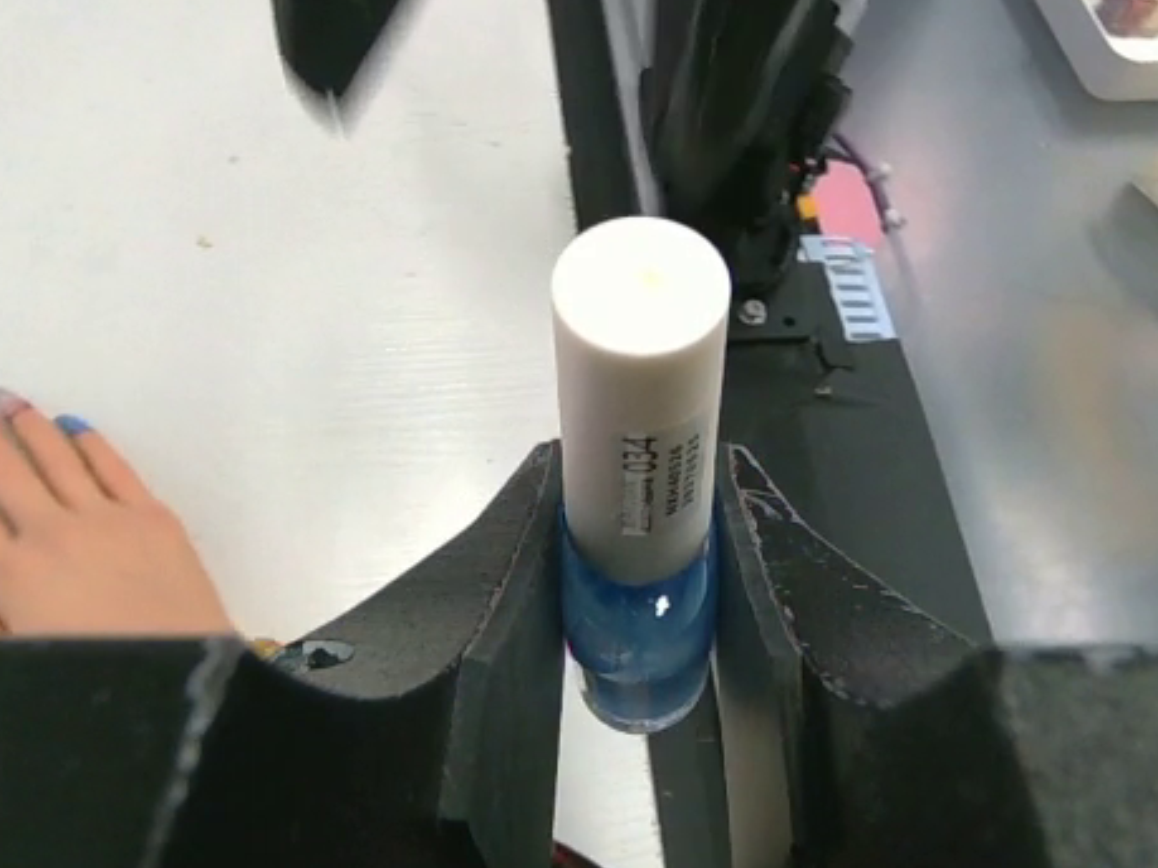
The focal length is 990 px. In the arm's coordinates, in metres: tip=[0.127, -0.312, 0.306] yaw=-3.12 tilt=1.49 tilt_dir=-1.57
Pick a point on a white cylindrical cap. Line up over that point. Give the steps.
White cylindrical cap: pixel (639, 286)
Spot straight below the gripper: (519, 812)
Error right in the image ≈ -0.011 m (measured parallel to the ground, though from here the point appears right of the landing spot)
Error up in the image ≈ -0.021 m (measured parallel to the ground, though from here the point appears above the landing spot)
Image right, in the arm's axes = (cos(yaw), sin(yaw)) = (cos(-3.12), sin(-3.12)) = (-1.000, -0.022)
Image up, in the arm's axes = (-sin(yaw), cos(yaw)) = (0.022, -1.000)
Move = error right × image right + error up × image up = -0.011 × (-1.000, -0.022) + (-0.021) × (0.022, -1.000) = (0.011, 0.021) m
New position = tip + move = (0.127, -0.312) + (0.011, 0.021) = (0.138, -0.291) m
Distance to move = √(0.011² + 0.021²) = 0.024 m
Already lined up (within 0.02 m)? 0.024 ≥ 0.02, so no
